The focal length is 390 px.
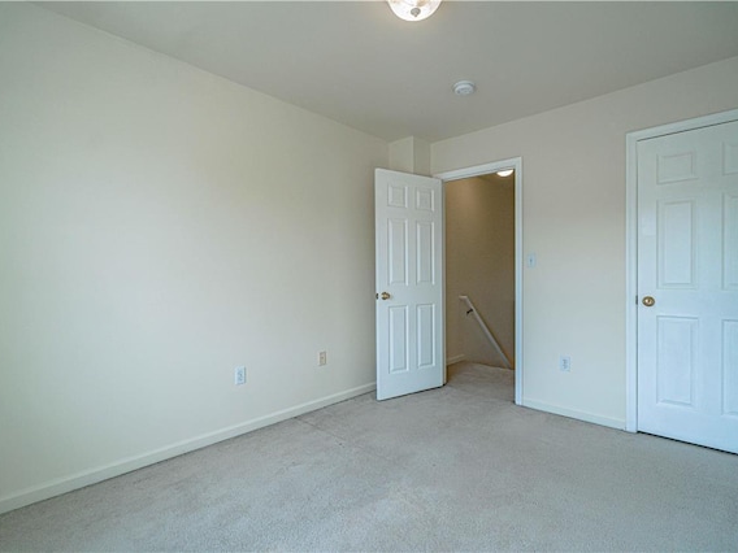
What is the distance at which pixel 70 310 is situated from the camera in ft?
6.65

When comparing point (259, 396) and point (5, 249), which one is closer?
point (5, 249)

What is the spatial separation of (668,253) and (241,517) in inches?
117

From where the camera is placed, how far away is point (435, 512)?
1.79m

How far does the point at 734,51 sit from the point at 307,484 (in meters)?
3.45

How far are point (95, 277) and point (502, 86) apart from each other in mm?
2776

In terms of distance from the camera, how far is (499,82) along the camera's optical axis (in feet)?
8.56

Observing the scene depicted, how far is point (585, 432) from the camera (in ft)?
8.75

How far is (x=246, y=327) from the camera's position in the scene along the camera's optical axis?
2.75 meters

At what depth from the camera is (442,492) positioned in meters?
1.95

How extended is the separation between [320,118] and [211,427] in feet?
8.11

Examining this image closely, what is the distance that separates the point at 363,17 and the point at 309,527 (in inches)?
96.0

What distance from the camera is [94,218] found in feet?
6.88

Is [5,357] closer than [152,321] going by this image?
Yes

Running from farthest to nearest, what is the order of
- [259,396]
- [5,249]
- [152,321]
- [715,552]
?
[259,396], [152,321], [5,249], [715,552]

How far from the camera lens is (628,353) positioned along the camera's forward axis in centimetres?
270

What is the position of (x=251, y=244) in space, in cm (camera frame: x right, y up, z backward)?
(-83, 23, -277)

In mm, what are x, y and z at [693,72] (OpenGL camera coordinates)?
(2060, 1300, -2431)

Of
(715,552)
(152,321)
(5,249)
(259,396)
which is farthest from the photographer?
(259,396)

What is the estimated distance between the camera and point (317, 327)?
322 cm

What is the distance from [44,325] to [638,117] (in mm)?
3779

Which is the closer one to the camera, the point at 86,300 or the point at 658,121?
the point at 86,300

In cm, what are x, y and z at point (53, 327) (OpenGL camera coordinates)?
(-158, -26, -198)
